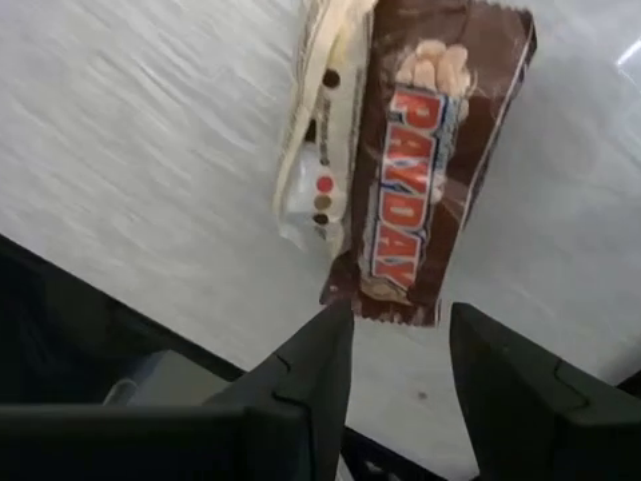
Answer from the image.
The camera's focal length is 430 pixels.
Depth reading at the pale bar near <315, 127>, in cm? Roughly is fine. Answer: Around 12 cm.
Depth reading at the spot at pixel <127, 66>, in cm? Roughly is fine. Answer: Around 14 cm.
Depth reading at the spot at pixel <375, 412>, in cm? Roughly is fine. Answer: Around 19 cm.
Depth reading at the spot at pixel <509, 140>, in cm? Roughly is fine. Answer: Around 12 cm.
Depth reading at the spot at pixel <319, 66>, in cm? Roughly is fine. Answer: Around 11 cm.
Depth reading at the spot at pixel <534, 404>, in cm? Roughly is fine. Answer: Around 6 cm.
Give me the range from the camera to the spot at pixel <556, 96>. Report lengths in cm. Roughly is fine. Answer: Around 12 cm.
